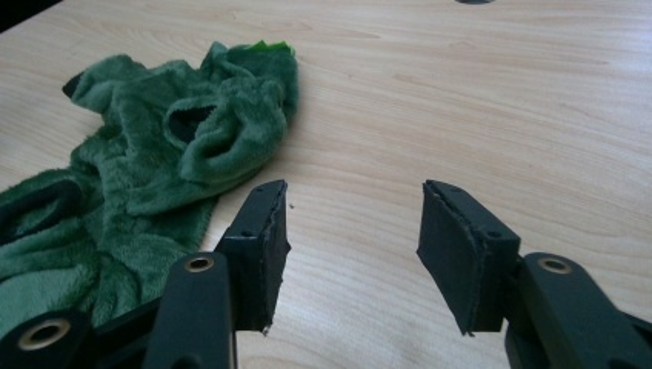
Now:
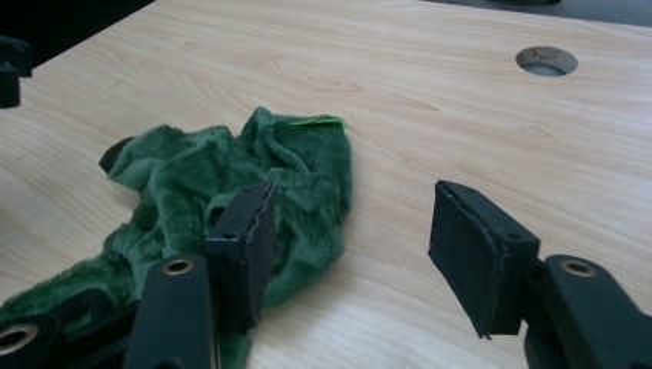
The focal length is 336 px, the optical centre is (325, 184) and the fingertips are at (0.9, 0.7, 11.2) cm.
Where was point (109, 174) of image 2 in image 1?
[73, 98]
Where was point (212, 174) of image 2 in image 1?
[171, 93]
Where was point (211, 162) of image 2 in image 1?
[170, 84]
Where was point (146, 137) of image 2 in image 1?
[106, 63]
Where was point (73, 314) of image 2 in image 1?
[40, 202]
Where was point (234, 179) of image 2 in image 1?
[191, 95]
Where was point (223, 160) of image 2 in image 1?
[181, 83]
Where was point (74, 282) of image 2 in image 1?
[43, 178]
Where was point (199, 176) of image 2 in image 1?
[158, 93]
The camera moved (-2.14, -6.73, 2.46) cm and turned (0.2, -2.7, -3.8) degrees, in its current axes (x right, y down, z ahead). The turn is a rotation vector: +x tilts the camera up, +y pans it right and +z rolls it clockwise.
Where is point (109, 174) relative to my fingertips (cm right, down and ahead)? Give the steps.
Same point in image 1: (73, 98)
Lens distortion: small
Corrected for the turn = (73, 98) rotated by (-0.2, 2.7, 3.8) degrees = (103, 87)
Parallax in y = 87 − 174 = -87 px
Pixels from centre = 87 − 184 = -97 px
Depth = (focal length × move down − pixels from centre × move ahead) ÷ parallax = (336 × (-6.73) − (-97) × 2.46) ÷ (-87) = (-2261.28 − (-238.62)) ÷ (-87) = -2022.66 ÷ (-87) = 23.2 cm
Right of the camera = (x − centre x) × depth ÷ focal length = (109 − 325) × 23.2 ÷ 336 = -14.9 cm
Down from the camera = (y − centre y) × depth ÷ focal length = (174 − 184) × 23.2 ÷ 336 = -0.7 cm
From the fingertips = (right, down, depth) − fingertips = (-14.9, -0.7, 23.2) − (0.9, 0.7, 11.2) = (-15.8, -1.4, 12.0) cm
Is that point where the fingertips would close? no
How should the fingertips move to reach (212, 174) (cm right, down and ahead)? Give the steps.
Same point in image 1: (171, 93)
Lens distortion: small
Corrected for the turn = (171, 93) rotated by (-0.2, 2.7, 3.8) degrees = (196, 87)
Parallax in y = 87 − 174 = -87 px
Pixels from centre = 87 − 184 = -97 px
Depth = (focal length × move down − pixels from centre × move ahead) ÷ parallax = (336 × (-6.73) − (-97) × 2.46) ÷ (-87) = (-2261.28 − (-238.62)) ÷ (-87) = -2022.66 ÷ (-87) = 23.2 cm
Right of the camera = (x − centre x) × depth ÷ focal length = (212 − 325) × 23.2 ÷ 336 = -7.8 cm
Down from the camera = (y − centre y) × depth ÷ focal length = (174 − 184) × 23.2 ÷ 336 = -0.7 cm
From the fingertips = (right, down, depth) − fingertips = (-7.8, -0.7, 23.2) − (0.9, 0.7, 11.2) = (-8.7, -1.4, 12.0) cm
Is that point where the fingertips would close? no
